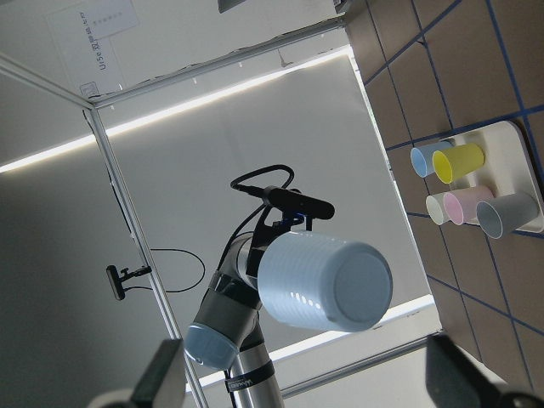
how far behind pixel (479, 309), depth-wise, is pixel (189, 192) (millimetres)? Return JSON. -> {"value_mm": 1339}
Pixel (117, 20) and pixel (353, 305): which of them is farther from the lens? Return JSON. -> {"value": "pixel (117, 20)"}
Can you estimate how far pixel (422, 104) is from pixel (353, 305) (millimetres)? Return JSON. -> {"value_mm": 821}
